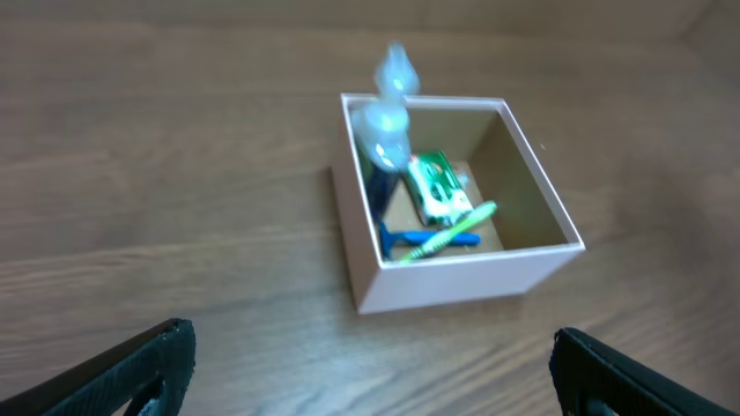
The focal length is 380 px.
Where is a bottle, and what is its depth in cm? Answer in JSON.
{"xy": [382, 116], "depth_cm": 31.7}
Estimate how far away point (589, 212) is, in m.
0.487
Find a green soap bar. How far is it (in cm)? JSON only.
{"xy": [443, 203], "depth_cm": 40.9}
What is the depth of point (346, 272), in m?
0.374
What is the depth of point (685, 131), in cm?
64.5
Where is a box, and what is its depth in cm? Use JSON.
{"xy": [466, 126], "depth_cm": 43.1}
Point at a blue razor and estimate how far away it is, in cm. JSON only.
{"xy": [414, 237], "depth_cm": 39.3}
